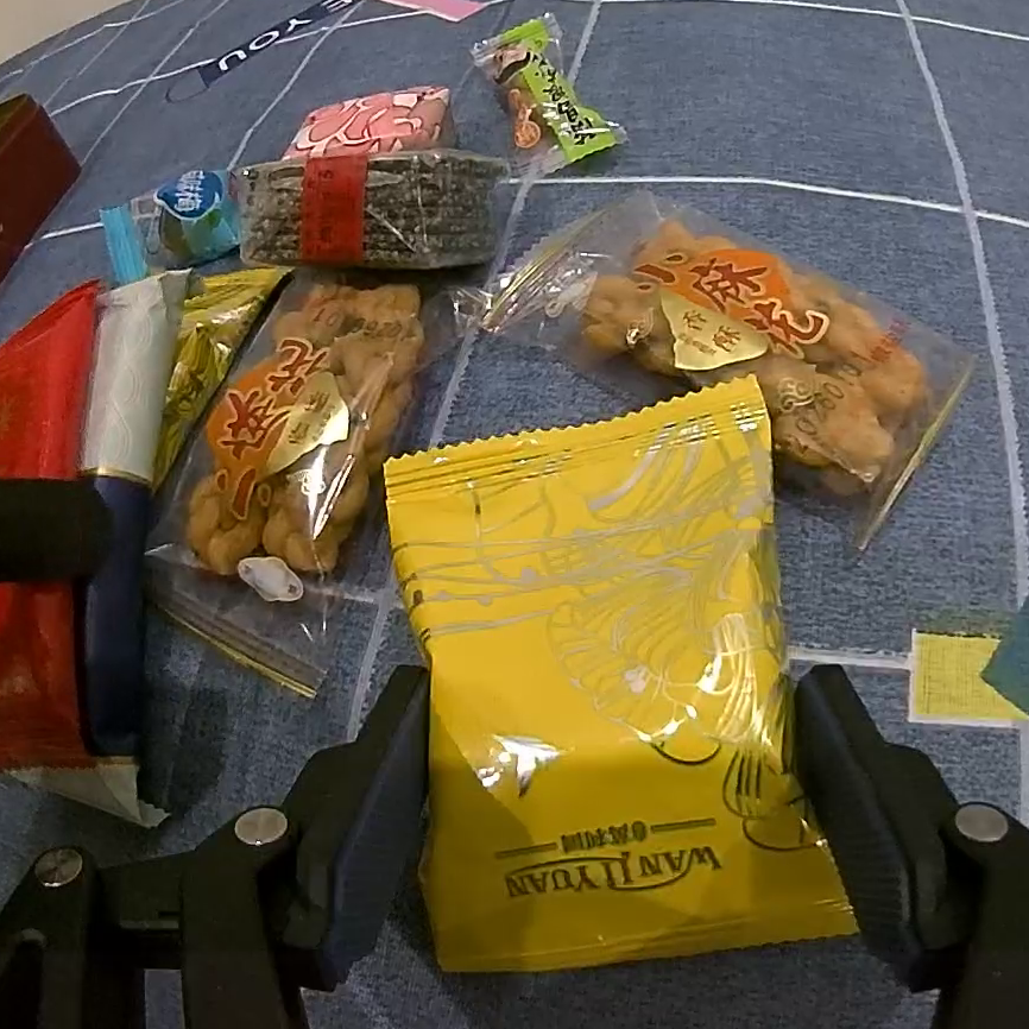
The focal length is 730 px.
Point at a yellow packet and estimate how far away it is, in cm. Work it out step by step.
Pixel: (587, 580)
Edges: (433, 716), (784, 657)
Size in pixels = √((784 - 433)² + (716 - 657)²) = 356 px
Real size ≈ 5.4 cm
Distance from the camera = focal length · real size / size in pixels = 730 · 5.4 / 356 = 11.1 cm
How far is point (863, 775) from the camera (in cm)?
8.3
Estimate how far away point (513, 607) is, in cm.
11.5
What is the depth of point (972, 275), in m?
0.164
